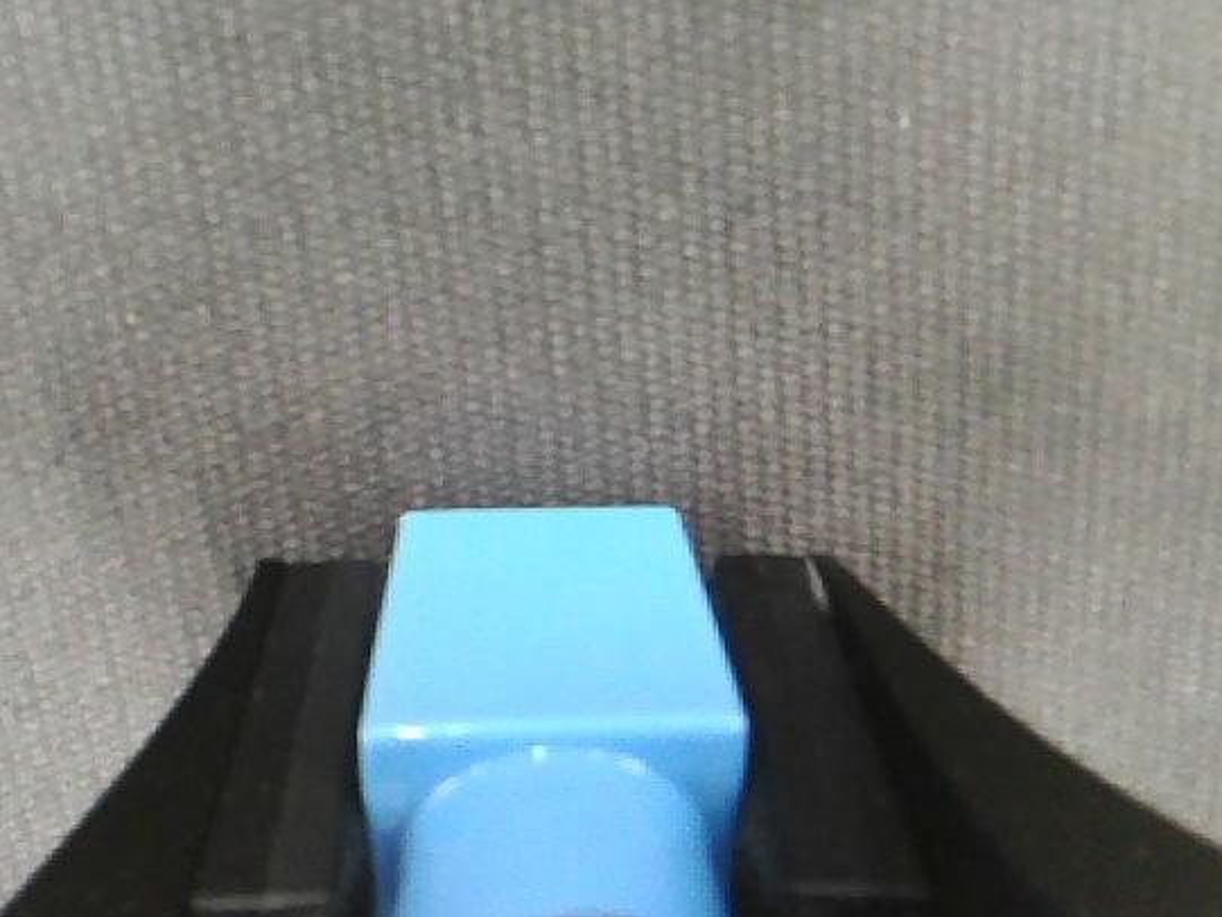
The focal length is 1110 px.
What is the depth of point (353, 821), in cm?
7.7
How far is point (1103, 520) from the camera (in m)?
0.121
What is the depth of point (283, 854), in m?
0.073
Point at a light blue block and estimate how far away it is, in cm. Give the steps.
Pixel: (554, 726)
Edges: (364, 712), (742, 712)
Apparent span = 742 - 364 = 378 px
True span ≈ 2.7 cm
Distance from the camera = focal length · true span / apparent span = 1110 · 2.7 / 378 = 7.9 cm
